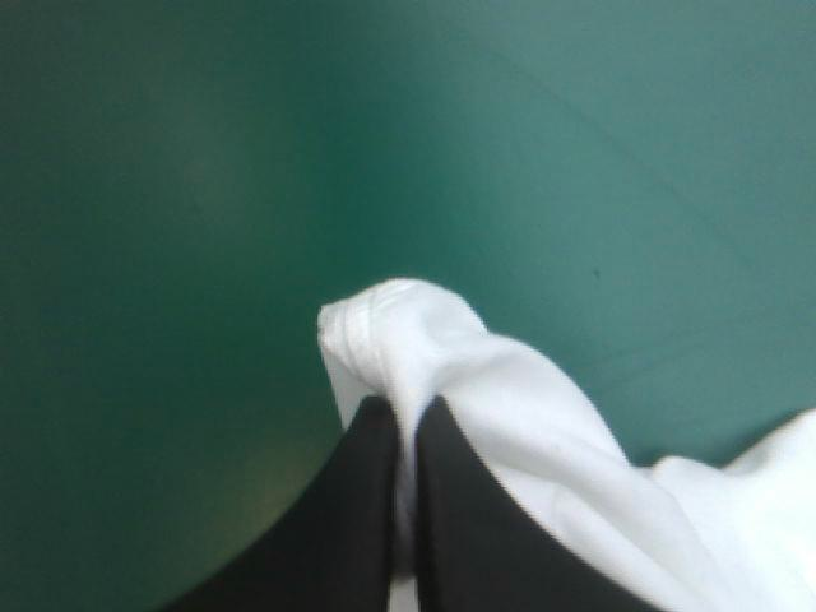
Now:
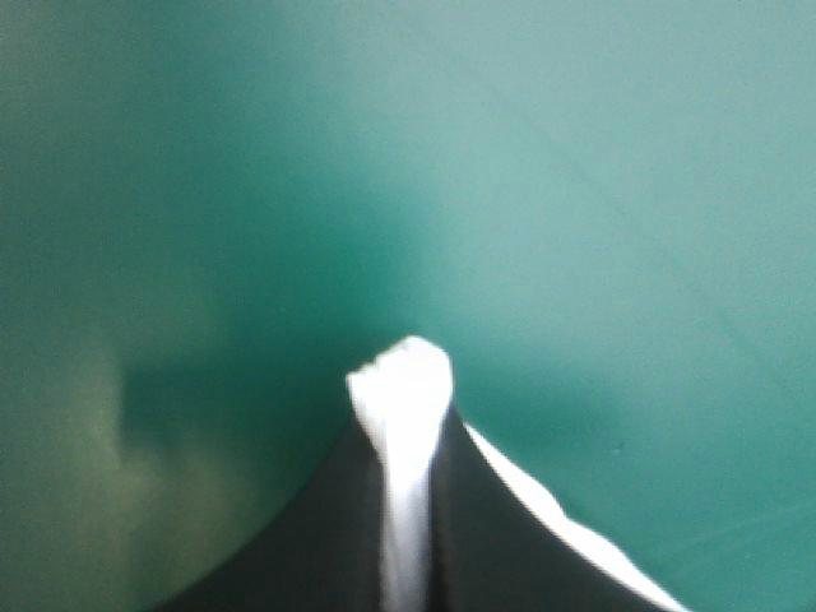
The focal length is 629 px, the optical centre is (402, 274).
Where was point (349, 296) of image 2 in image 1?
[416, 173]
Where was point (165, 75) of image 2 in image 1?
[319, 59]
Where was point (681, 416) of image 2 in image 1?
[640, 244]
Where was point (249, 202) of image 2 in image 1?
[360, 122]
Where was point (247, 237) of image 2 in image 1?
[359, 142]
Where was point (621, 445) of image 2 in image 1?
[597, 264]
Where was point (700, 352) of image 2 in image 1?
[651, 200]
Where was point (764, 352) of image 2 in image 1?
[700, 198]
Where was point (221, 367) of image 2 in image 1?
[340, 217]
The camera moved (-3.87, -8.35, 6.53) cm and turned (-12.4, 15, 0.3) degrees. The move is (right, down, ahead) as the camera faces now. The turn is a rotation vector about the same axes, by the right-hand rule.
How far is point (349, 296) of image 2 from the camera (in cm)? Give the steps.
Same point in image 1: (416, 173)
Lens distortion: small
Corrected for the turn = (416, 173) rotated by (12.4, -15, -0.3) degrees = (242, 20)
Shift in y = 20 − 296 = -276 px
Pixels from centre = 20 − 274 = -254 px
Depth = (focal length × move down − pixels from centre × move ahead) ÷ shift = (629 × (-8.35) − (-254) × 6.53) ÷ (-276) = (-5252.15 − (-1658.62)) ÷ (-276) = -3593.53 ÷ (-276) = 13.0 cm
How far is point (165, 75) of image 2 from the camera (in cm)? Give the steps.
Same point in image 1: (319, 59)
Lens distortion: small
Corrected for the turn = (319, 59) rotated by (12.4, -15, -0.3) degrees = (118, -133)
Shift in y = -133 − 75 = -208 px
Pixels from centre = -133 − 274 = -407 px
Depth = (focal length × move down − pixels from centre × move ahead) ÷ shift = (629 × (-8.35) − (-407) × 6.53) ÷ (-208) = (-5252.15 − (-2657.71)) ÷ (-208) = -2594.44 ÷ (-208) = 12.5 cm
